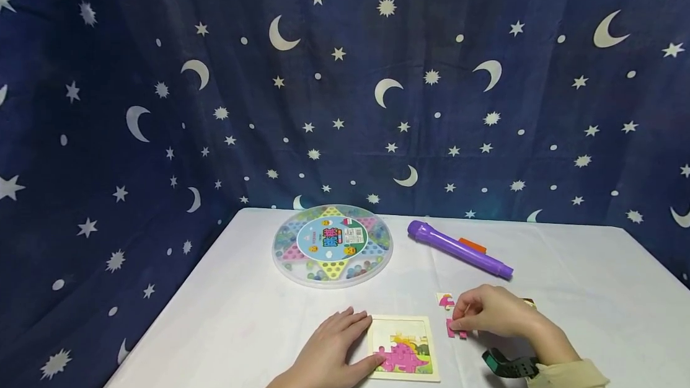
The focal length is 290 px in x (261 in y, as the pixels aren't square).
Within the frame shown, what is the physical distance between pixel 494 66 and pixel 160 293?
817mm

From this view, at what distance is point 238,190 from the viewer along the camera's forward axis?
82.7 cm

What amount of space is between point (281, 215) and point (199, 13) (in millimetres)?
536

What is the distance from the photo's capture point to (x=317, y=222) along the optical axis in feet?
2.463

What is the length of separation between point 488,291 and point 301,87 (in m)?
0.567

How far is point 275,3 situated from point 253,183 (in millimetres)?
482

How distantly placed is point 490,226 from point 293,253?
1.612ft

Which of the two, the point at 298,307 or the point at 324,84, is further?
the point at 324,84

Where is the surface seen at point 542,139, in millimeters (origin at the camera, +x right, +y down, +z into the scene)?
(447, -138, 649)

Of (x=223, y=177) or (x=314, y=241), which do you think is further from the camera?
(x=223, y=177)

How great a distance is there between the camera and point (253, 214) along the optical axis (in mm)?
818

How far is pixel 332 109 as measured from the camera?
657mm

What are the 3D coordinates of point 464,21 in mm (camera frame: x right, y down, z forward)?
(226, -363, 534)

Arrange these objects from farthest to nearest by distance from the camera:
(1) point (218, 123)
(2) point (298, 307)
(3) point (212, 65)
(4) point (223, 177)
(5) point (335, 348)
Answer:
(4) point (223, 177), (1) point (218, 123), (3) point (212, 65), (2) point (298, 307), (5) point (335, 348)

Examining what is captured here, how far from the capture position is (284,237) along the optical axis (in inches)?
28.08

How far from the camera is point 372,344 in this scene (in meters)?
0.493

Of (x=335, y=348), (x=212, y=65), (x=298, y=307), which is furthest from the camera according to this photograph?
(x=212, y=65)

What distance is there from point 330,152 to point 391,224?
0.841 ft

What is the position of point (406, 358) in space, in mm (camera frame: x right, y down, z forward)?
(98, 291, 470)

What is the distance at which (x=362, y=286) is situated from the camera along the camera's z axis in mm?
596

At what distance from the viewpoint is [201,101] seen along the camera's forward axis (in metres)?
0.660

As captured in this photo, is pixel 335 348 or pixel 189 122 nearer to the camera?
pixel 335 348

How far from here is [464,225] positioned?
2.409ft
